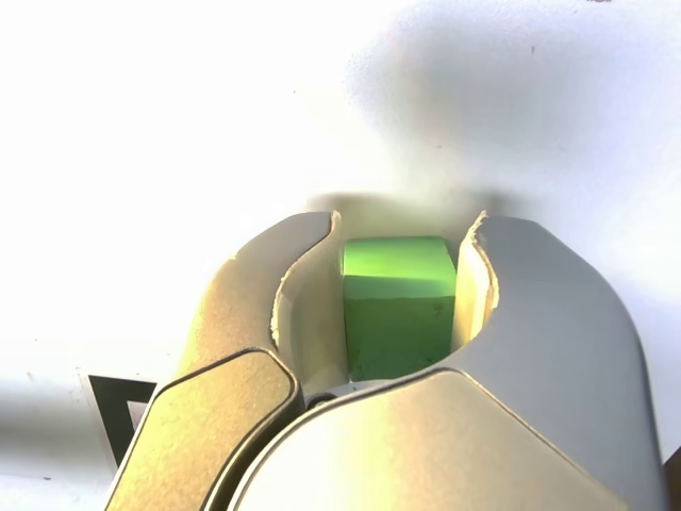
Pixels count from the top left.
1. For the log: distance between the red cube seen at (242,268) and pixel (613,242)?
I'd need a view that shows the red cube, and this one doesn't.
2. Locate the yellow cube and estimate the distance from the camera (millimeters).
The camera can't see the yellow cube from here.
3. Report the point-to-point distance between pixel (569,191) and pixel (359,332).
Close to 89 millimetres.
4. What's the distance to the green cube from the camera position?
121 millimetres, roughly.
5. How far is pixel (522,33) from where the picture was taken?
I'd say 121 millimetres.
